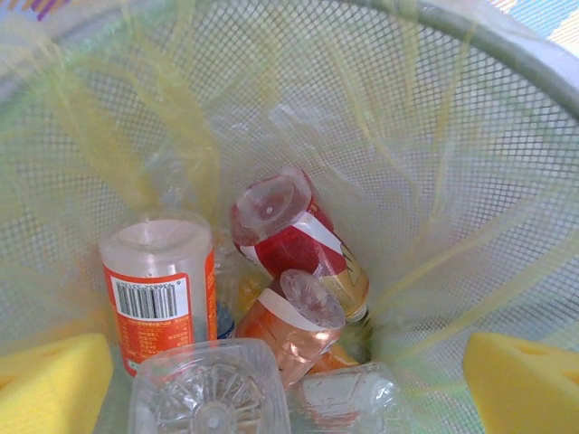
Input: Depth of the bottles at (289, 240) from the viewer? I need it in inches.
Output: It's 9.5 inches away.
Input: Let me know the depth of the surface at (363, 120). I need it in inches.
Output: The surface at (363, 120) sits about 8.2 inches away.
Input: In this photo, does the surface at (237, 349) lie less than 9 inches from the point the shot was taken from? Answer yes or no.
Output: Yes
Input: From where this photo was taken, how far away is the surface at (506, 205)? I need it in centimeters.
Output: It's about 18.8 centimeters away.
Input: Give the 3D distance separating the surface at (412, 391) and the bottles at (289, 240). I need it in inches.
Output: ~5.8 inches
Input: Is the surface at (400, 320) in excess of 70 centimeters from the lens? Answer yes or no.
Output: No
